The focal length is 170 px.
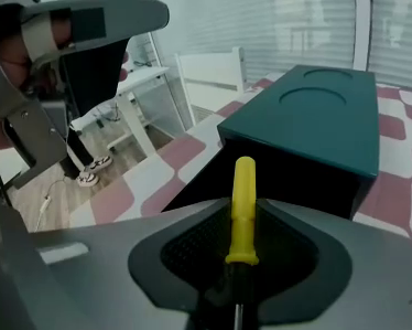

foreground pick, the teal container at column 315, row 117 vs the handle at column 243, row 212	handle
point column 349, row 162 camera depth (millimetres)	90
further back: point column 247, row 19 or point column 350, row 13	point column 247, row 19
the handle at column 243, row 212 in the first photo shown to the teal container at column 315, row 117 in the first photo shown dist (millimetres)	113
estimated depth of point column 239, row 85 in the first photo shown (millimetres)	438
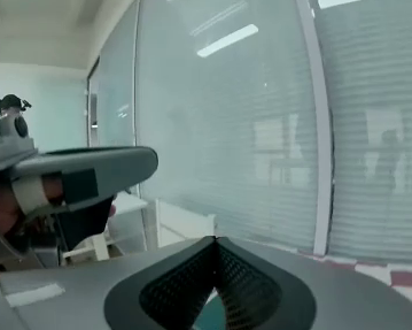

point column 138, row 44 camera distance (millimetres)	1037
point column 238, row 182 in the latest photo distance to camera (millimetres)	592
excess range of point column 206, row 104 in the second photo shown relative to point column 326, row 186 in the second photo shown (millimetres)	275
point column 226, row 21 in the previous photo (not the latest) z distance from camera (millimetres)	433
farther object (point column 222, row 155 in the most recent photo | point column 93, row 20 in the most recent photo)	point column 93, row 20 in the most recent photo
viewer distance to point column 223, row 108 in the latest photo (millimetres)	601
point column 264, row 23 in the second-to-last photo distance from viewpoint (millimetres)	346
